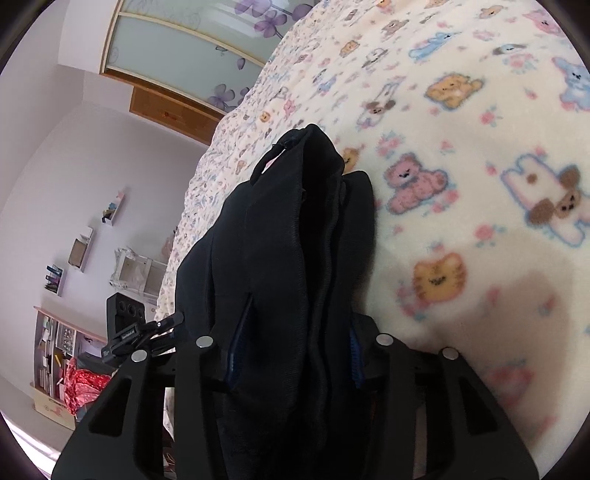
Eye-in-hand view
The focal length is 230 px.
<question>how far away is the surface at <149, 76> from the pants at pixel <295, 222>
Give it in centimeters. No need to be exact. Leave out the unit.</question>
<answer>275</answer>
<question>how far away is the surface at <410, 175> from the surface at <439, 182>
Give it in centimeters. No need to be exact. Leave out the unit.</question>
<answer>2</answer>
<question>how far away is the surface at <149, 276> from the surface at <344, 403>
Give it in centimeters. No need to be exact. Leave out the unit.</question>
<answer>248</answer>
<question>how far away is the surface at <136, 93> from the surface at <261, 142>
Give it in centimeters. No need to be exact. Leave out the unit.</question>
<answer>338</answer>
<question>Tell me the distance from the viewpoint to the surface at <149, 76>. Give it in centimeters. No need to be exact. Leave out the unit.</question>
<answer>156</answer>
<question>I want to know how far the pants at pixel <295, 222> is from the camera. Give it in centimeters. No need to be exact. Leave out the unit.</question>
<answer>9</answer>
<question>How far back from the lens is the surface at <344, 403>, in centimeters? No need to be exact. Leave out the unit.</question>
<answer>7</answer>
